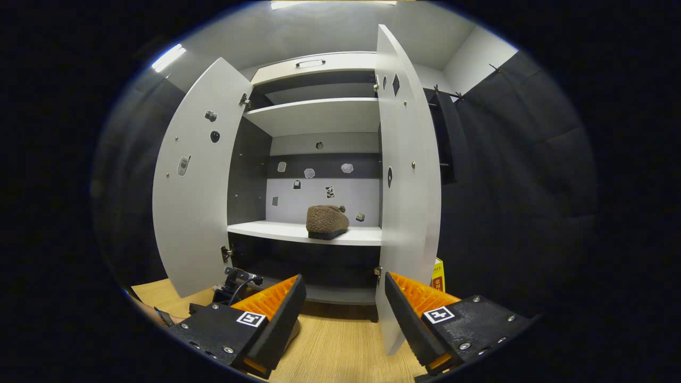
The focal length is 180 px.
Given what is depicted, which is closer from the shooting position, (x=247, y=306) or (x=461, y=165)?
(x=247, y=306)

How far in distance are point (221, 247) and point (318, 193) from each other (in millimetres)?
460

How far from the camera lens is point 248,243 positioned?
58.3cm

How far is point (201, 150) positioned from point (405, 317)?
55.6 cm

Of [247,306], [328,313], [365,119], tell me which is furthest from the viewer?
[365,119]

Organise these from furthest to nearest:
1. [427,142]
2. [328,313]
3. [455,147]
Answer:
1. [455,147]
2. [328,313]
3. [427,142]

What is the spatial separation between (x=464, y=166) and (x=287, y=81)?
38.28 inches

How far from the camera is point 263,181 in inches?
27.83

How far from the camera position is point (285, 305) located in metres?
0.089

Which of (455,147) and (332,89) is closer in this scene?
(332,89)

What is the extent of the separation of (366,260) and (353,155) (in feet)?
1.652

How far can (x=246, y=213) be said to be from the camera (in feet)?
1.929

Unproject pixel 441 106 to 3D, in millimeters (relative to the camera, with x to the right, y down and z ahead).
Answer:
(644, -650, 807)

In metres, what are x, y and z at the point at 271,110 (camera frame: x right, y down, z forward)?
(-0.242, -0.336, 0.484)

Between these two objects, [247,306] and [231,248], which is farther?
[231,248]

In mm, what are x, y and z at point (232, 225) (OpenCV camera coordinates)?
(-376, 118, 488)

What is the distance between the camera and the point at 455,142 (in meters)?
0.760

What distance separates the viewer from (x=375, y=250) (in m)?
0.627

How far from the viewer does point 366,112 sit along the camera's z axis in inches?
20.80

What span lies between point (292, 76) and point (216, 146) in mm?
396

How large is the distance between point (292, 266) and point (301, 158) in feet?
1.734

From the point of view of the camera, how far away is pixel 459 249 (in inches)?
26.54

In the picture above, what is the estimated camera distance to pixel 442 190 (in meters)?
0.750
